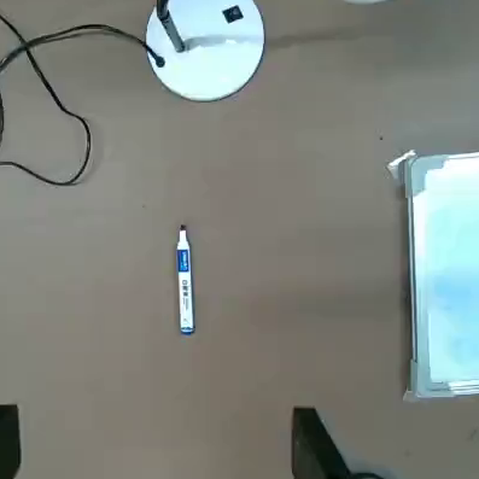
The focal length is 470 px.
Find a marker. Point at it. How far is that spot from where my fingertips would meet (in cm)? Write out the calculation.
Where the fingertips would meet: pixel (158, 414), depth: about 15.6 cm
Marker: pixel (182, 250), depth: about 58.1 cm
Forward = object depth - fingertip depth = 58.1 - 15.6 = 42.5 cm
Right of the fingertips: about 0.8 cm
Down from the fingertips: about -6.6 cm
Total distance = sqrt(forward^2 + right^2 + down^2) = sqrt(42.5^2 + 0.8^2 + (-6.6)^2) = 43.0 cm
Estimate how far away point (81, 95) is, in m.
0.575
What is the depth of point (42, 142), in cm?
58.4
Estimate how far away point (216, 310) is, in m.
0.593
